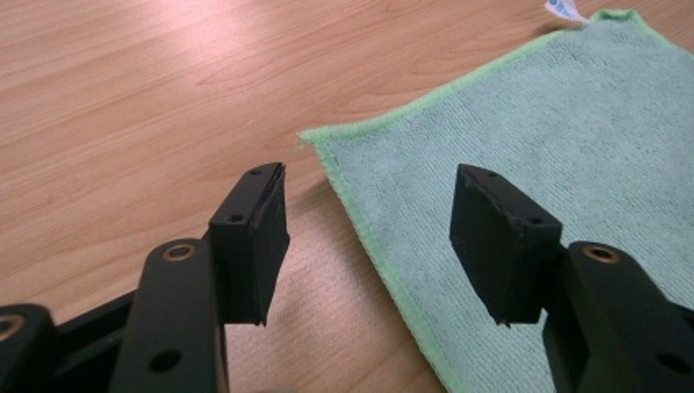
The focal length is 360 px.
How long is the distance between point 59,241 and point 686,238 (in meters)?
0.27

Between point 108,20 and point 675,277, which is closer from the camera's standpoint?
point 675,277

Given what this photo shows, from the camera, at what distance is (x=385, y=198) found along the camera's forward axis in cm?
15.5

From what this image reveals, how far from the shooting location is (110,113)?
0.566ft

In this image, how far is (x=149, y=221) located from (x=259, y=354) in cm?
7.1

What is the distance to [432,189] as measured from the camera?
0.534 ft

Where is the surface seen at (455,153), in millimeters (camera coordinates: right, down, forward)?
(53, -21, 172)

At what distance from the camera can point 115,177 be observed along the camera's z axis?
0.16 m

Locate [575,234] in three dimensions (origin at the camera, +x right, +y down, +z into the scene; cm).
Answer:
(10.1, 1.7, 15.6)

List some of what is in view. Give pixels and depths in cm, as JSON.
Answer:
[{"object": "desk", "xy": [148, 81], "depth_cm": 18.4}, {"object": "cloth", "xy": [573, 140], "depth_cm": 18.3}]

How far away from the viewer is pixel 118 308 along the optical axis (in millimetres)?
67

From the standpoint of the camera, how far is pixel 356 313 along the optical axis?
13.5 centimetres

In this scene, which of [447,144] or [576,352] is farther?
[447,144]

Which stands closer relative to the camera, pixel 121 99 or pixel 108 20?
pixel 121 99

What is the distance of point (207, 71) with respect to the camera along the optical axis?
190 millimetres

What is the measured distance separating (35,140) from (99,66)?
0.167 feet

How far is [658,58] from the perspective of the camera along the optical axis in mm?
212

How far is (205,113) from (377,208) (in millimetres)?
98
